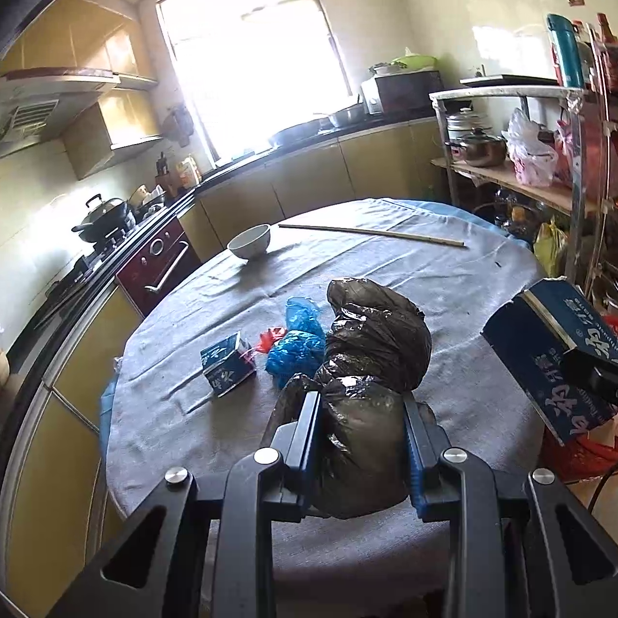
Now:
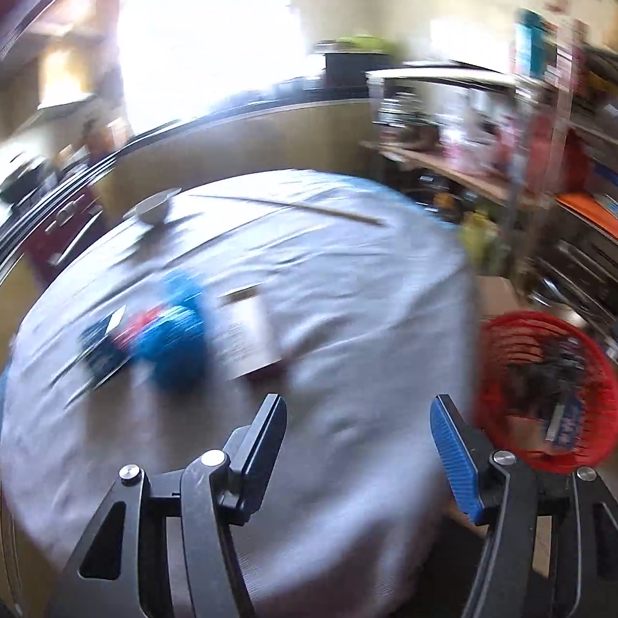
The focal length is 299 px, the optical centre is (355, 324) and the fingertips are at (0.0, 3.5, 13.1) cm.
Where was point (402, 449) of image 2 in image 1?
[489, 434]
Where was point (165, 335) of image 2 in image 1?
[291, 354]
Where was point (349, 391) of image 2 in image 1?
[449, 390]
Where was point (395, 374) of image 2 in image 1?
[484, 375]
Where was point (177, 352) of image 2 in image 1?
[302, 368]
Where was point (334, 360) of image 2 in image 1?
[437, 366]
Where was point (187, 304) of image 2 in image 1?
[306, 326]
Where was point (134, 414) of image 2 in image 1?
[260, 419]
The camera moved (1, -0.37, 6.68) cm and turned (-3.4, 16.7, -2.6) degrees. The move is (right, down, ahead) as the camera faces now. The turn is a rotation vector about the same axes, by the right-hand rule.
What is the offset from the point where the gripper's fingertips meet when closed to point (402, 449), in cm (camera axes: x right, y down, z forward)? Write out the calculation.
Match in image 1: (489, 434)
Lens distortion: too large to triangulate
Depth by eye ≈ 21.3 cm
Right of the camera ≈ 3.6 cm
Down from the camera ≈ 9.6 cm
Offset = (right, down, depth) − fingertips = (3.6, 9.6, 21.3) − (0.0, 3.5, 13.1) = (3.6, 6.1, 8.2) cm
Between the fingers? no
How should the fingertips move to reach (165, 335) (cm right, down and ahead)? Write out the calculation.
Match in image 1: (291, 354)
Lens distortion: too large to triangulate
Depth by eye ≈ 22.4 cm
Right of the camera ≈ -16.8 cm
Down from the camera ≈ 1.0 cm
Offset = (right, down, depth) − fingertips = (-16.8, 1.0, 22.4) − (0.0, 3.5, 13.1) = (-16.8, -2.5, 9.3) cm
Between the fingers? no
